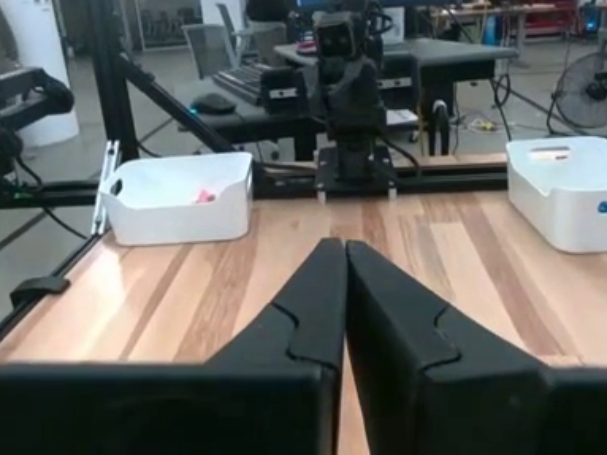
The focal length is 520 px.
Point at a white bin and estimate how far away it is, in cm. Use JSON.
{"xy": [159, 216], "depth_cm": 66.6}
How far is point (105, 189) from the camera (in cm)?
70.0
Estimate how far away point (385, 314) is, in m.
0.072
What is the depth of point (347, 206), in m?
0.765
